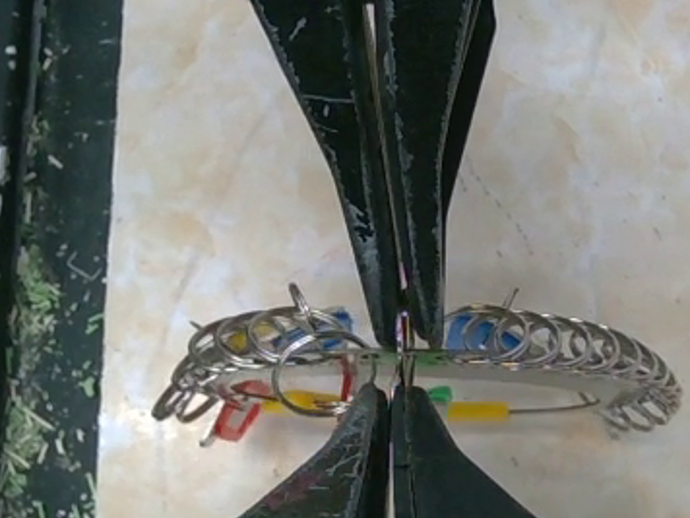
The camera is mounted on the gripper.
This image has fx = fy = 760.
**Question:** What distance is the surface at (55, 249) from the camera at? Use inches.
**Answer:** Approx. 12.4 in.

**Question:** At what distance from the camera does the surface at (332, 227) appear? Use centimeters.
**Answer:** Approx. 29.4 cm.

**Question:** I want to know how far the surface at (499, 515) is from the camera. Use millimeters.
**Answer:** Approx. 82 mm.

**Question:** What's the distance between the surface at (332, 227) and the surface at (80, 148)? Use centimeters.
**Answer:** Approx. 11.3 cm.

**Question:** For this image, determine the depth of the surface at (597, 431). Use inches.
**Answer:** Approx. 10.5 in.

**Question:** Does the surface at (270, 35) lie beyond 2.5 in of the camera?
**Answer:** Yep.

